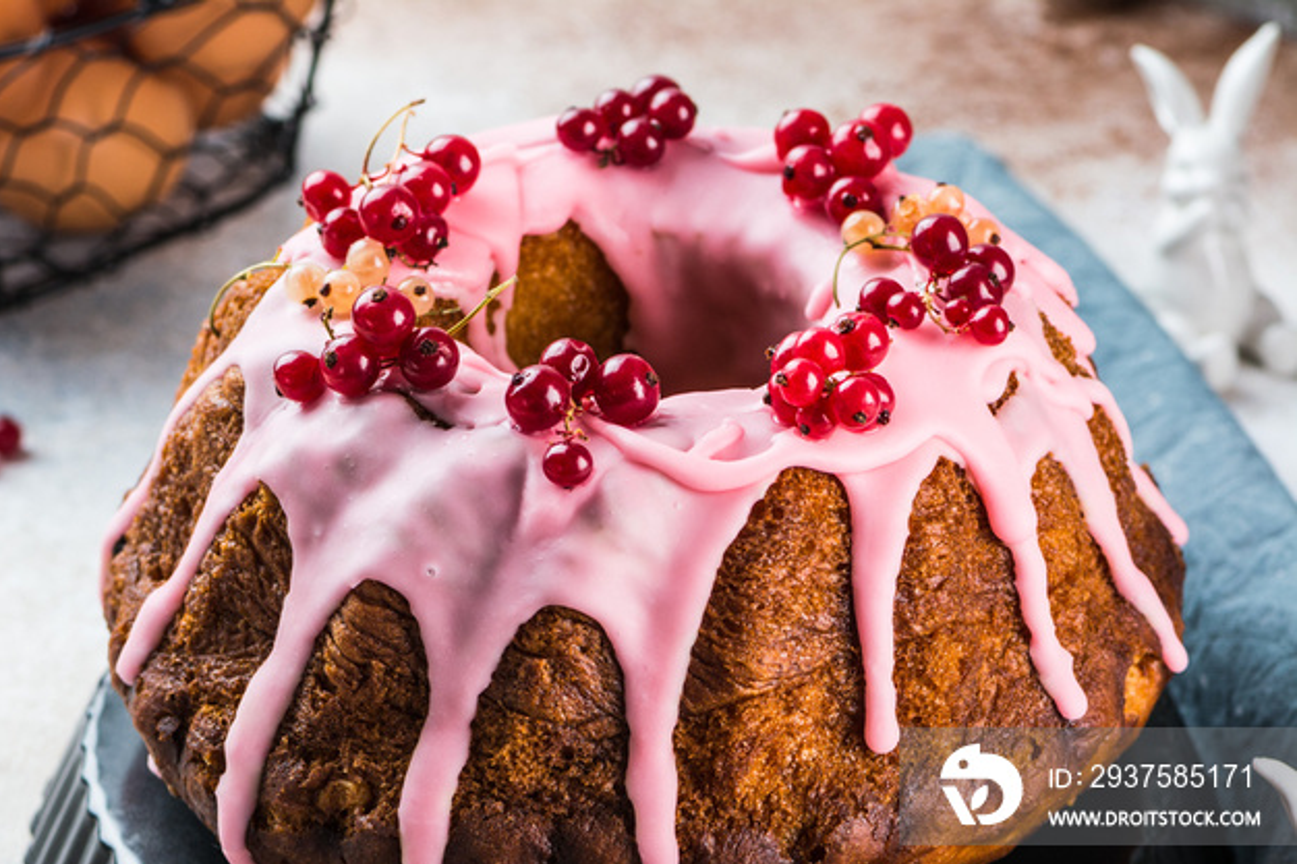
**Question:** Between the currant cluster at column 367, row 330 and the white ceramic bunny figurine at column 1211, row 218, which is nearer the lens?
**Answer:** the currant cluster

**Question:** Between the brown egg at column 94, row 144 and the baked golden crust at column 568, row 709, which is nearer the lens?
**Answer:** the baked golden crust

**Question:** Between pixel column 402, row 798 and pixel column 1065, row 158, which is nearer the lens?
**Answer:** pixel column 402, row 798

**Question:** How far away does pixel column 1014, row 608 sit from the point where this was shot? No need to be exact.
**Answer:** 49 cm

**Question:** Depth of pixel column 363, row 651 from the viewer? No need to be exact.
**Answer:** 47 cm

